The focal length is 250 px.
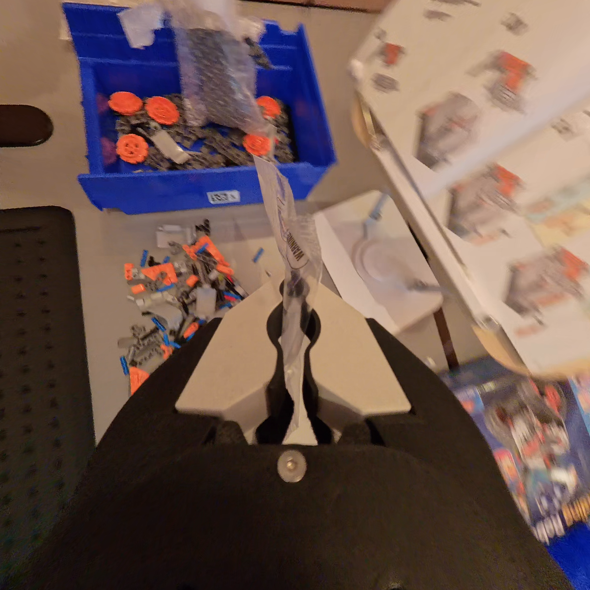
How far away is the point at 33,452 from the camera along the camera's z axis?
266 mm

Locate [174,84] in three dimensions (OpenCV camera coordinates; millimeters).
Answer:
(-177, -309, 362)

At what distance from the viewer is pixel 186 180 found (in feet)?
0.928

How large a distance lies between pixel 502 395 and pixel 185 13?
1.826 feet

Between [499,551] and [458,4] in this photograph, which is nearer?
[499,551]

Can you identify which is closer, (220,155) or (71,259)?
(71,259)

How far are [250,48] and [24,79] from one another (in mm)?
356

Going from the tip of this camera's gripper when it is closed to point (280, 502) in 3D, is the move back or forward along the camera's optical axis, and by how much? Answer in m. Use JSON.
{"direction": "back", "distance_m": 0.108}

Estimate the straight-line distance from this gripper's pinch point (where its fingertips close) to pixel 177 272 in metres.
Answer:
0.251

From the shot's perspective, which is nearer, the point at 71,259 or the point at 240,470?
the point at 240,470

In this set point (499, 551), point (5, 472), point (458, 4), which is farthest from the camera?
point (5, 472)

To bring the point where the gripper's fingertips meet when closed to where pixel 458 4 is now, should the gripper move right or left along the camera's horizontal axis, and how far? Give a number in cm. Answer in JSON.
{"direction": "right", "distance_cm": 12.6}

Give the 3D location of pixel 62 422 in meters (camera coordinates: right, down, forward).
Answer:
(-0.260, 0.142, 0.276)

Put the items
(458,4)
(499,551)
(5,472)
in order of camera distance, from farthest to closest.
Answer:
1. (5,472)
2. (458,4)
3. (499,551)

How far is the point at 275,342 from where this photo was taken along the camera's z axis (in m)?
0.091

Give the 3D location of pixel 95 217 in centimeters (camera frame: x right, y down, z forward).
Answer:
(-27.3, -10.6, 33.8)

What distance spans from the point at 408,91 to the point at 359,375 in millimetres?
252

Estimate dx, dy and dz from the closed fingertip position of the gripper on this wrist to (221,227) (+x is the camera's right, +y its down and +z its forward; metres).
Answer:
(-0.111, -0.085, 0.217)

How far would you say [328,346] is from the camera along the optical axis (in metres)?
0.082

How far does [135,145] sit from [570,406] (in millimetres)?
730

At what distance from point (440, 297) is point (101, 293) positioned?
0.506m

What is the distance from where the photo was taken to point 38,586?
3.8cm

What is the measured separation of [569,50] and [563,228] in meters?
0.115

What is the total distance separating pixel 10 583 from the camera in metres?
0.245

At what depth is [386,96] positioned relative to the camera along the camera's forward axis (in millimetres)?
221

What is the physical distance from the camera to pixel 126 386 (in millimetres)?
311

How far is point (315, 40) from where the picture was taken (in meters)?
0.465
